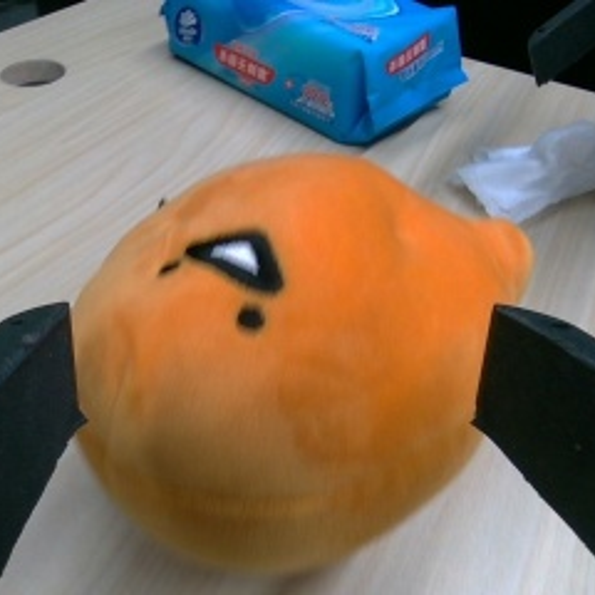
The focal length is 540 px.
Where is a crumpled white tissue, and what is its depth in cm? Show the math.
Pixel: (534, 169)
Edge pixels: (530, 144), (548, 206)
Size in the image = √((548 - 530)² + (206 - 144)²) = 65 px
Actual size ≈ 3.8 cm
Distance = focal length · actual size / size in the image = 540 · 3.8 / 65 = 31.6 cm
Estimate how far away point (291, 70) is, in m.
0.350
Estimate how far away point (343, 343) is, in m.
0.116
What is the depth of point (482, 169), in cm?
30.9
